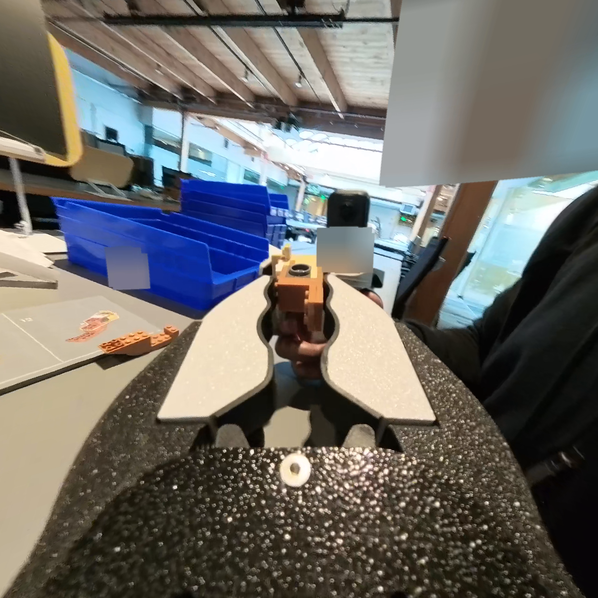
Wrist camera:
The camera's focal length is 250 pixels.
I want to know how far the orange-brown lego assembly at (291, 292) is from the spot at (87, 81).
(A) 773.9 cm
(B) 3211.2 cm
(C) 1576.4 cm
A
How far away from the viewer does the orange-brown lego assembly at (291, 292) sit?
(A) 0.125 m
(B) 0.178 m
A
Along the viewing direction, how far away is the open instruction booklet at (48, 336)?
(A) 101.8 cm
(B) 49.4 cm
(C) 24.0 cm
C
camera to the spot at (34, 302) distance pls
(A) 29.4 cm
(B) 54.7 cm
A
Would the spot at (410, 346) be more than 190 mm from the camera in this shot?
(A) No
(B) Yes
A
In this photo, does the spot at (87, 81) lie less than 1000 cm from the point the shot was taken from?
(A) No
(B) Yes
B
